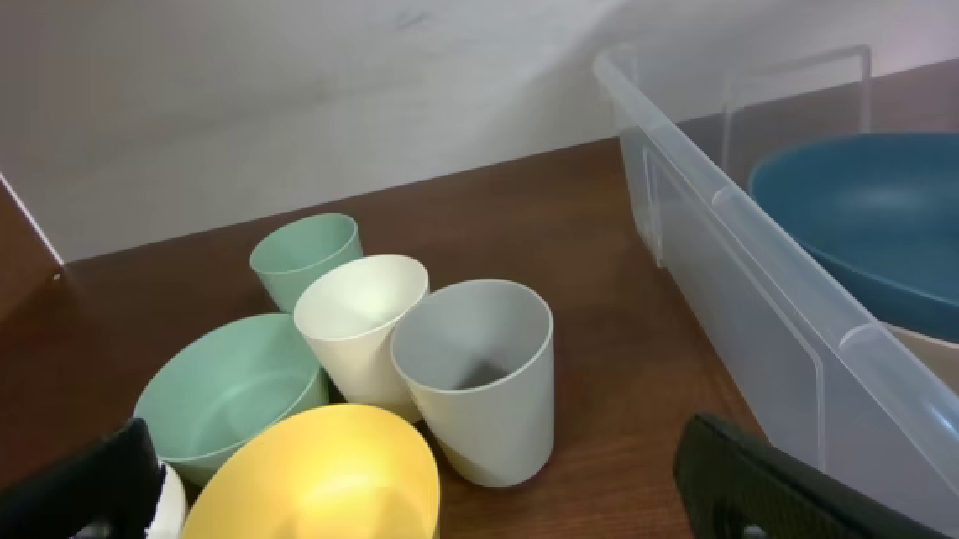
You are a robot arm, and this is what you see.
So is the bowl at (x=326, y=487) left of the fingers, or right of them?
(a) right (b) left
b
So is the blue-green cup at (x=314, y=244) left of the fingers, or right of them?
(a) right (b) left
b
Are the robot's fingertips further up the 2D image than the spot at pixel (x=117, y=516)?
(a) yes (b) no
a
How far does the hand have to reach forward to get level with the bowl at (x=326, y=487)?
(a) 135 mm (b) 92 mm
a
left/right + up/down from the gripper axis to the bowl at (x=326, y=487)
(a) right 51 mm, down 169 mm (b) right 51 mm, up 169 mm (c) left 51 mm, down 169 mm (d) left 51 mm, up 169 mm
c
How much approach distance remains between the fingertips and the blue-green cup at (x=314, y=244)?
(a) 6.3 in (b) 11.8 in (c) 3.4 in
b
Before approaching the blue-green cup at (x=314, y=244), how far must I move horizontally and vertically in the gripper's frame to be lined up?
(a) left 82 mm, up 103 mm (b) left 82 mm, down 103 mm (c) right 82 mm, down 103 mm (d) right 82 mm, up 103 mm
b
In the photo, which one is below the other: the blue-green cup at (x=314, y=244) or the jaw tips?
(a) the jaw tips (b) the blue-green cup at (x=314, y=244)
a
